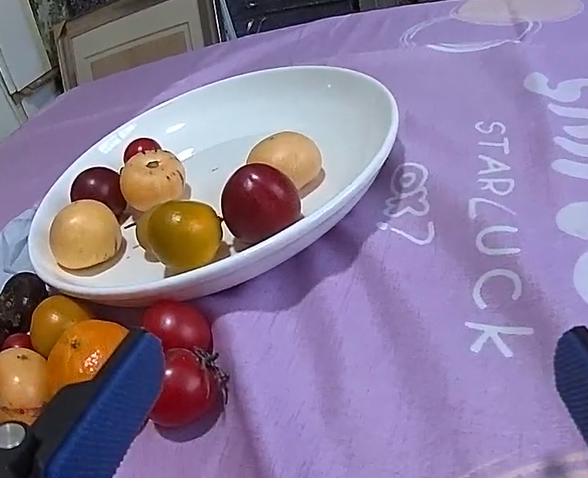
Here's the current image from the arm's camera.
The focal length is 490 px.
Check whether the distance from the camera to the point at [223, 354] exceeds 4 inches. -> Yes.
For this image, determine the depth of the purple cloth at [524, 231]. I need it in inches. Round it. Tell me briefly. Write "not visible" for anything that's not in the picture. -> About 9 inches.
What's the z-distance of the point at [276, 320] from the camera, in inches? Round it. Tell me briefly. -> I'd estimate 9 inches.
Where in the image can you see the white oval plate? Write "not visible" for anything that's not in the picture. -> [333, 95]
